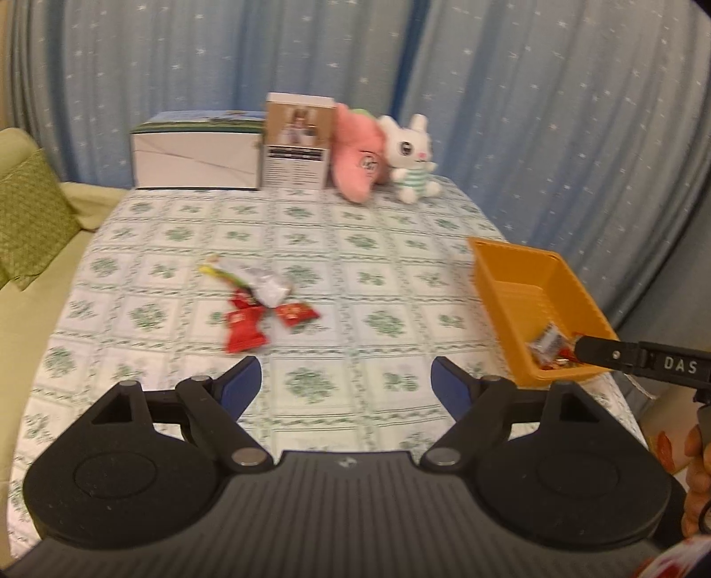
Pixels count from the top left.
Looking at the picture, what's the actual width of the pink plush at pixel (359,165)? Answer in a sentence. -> The pink plush at pixel (359,165) is approximately 0.114 m in width.
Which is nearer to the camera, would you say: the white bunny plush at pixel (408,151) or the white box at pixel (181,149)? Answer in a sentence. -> For the white bunny plush at pixel (408,151) versus the white box at pixel (181,149), closer to the camera is the white box.
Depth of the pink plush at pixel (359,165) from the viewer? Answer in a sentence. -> Along the camera's viewing axis, the pink plush at pixel (359,165) is 0.669 m out.
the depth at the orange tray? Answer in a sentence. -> The camera sees the orange tray at a depth of 0.555 m.
